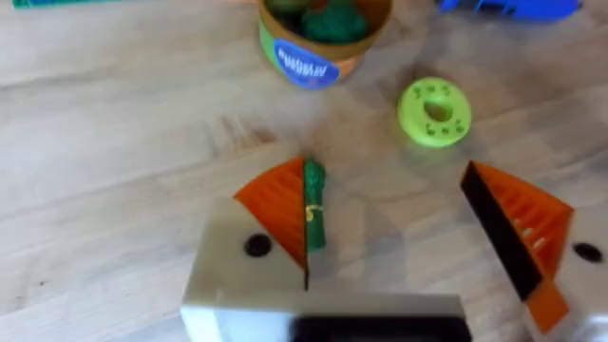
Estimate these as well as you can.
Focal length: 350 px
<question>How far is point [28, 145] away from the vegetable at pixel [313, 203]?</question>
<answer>0.299 m</answer>
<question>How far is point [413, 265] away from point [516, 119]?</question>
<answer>0.264 m</answer>
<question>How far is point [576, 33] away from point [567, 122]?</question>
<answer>0.187 m</answer>
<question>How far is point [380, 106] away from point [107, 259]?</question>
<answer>0.352 m</answer>
